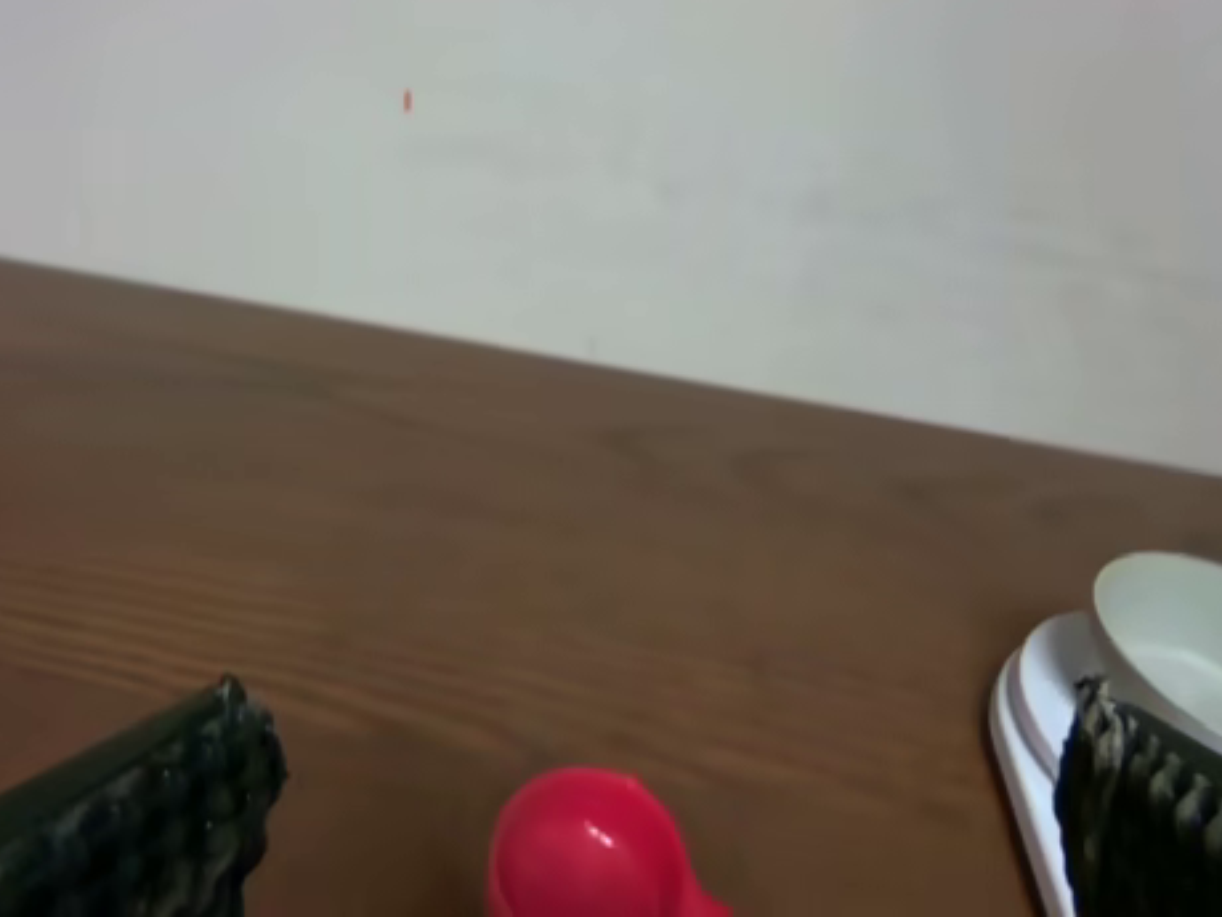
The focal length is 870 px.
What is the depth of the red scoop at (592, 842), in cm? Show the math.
Real size: about 6.1 cm
Endpoints: (492, 842), (681, 842)
Size in pixels = 681 - 492 = 189 px
Depth = focal length * real size / size in pixels = 870 * 6.1 / 189 = 28.1 cm
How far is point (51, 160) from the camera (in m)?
0.580
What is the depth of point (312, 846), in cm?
29.0
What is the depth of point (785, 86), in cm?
53.7
